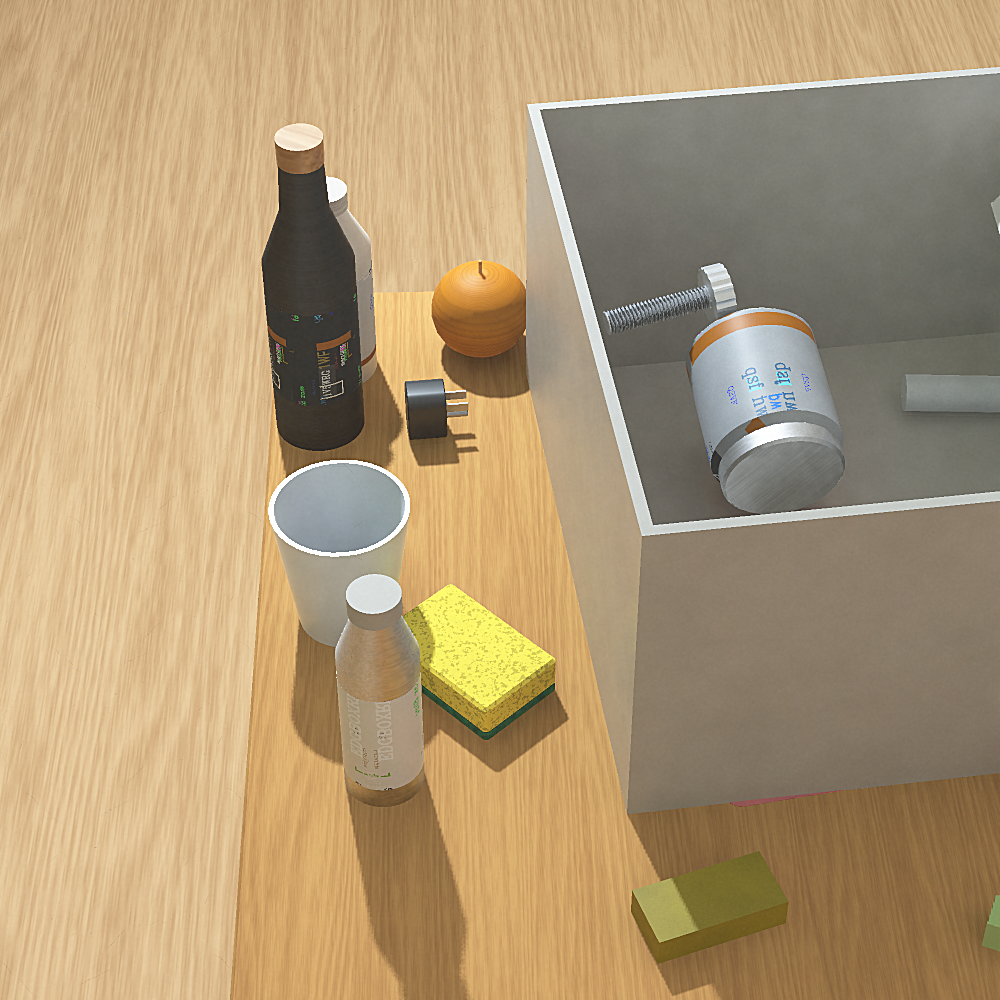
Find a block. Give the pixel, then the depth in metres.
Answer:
(709,907), 1.212 metres

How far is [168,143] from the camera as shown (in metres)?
3.443

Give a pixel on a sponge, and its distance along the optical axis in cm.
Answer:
(477, 662), 133.4 cm

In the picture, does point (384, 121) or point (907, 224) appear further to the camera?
point (384, 121)

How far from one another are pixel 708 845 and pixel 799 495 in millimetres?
253

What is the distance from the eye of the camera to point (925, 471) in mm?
1493

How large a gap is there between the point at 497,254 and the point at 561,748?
1975 mm

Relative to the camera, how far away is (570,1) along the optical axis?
3747 millimetres

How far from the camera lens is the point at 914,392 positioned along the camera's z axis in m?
1.520

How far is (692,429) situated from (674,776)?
0.330 meters

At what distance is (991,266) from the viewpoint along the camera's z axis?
5.114 feet

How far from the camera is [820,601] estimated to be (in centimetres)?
118.6

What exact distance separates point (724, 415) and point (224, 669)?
1356 millimetres

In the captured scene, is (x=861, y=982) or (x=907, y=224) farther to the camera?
(x=907, y=224)

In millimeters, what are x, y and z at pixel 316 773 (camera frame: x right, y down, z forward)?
(-107, 159, 1307)

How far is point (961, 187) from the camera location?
1.509 metres

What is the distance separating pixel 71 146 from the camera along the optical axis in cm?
343.8

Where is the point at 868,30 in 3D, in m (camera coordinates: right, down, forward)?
(0.603, -0.768, 3.676)

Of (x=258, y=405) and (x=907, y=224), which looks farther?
(x=258, y=405)
